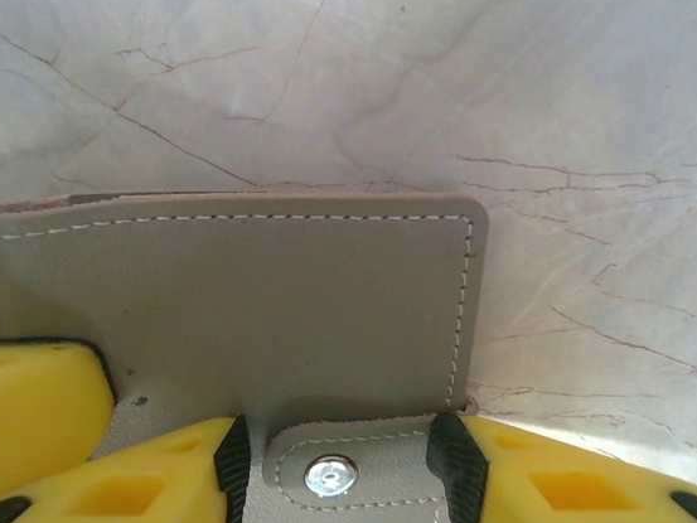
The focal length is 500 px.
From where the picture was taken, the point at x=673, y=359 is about 89mm away.
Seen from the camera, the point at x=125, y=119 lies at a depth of 91mm.
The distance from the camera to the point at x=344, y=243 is 80mm.
